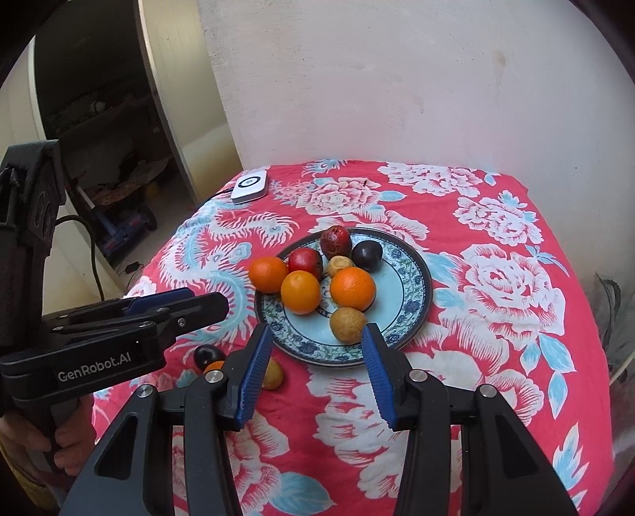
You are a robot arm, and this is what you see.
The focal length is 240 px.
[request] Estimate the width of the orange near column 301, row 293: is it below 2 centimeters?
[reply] no
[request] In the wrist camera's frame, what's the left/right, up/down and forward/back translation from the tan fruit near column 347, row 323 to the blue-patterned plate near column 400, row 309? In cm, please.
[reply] right by 4.5 centimeters, up by 0.4 centimeters and forward by 2.6 centimeters
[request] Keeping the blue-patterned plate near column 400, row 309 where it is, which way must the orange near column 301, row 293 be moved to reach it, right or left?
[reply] right
